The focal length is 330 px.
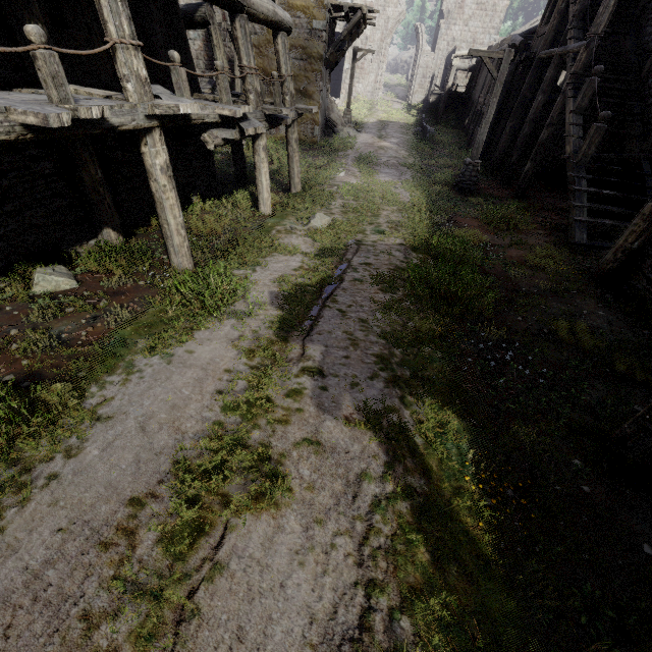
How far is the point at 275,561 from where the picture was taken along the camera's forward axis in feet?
8.46

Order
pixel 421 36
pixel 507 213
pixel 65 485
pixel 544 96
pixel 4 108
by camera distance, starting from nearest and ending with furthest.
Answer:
1. pixel 65 485
2. pixel 4 108
3. pixel 507 213
4. pixel 544 96
5. pixel 421 36

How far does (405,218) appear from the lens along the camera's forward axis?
1035 centimetres

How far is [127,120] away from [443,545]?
6.68 meters

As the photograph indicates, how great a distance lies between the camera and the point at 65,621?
2184 mm

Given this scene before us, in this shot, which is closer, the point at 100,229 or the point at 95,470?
the point at 95,470

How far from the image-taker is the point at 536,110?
13.9 metres

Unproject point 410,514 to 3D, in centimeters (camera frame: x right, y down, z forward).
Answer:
(77, 174, 300)

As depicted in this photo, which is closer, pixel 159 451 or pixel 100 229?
pixel 159 451

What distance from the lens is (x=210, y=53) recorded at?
1870 centimetres

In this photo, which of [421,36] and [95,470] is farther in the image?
[421,36]

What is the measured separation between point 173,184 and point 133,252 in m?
2.25

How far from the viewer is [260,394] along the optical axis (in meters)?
3.94

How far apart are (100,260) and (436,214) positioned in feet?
32.5

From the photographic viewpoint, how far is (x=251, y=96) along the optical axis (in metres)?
8.48

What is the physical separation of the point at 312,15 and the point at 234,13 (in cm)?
1226

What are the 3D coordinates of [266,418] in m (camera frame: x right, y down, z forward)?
(-0.68, 1.06, 3.74)

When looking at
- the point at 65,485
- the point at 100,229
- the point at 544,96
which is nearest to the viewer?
the point at 65,485

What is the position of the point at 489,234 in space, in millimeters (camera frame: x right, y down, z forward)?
(5125, -2858, 10219)

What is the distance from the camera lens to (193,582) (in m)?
2.44

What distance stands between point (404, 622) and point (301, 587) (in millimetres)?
790

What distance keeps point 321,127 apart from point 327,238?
16.5 meters

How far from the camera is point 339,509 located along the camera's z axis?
2938 millimetres
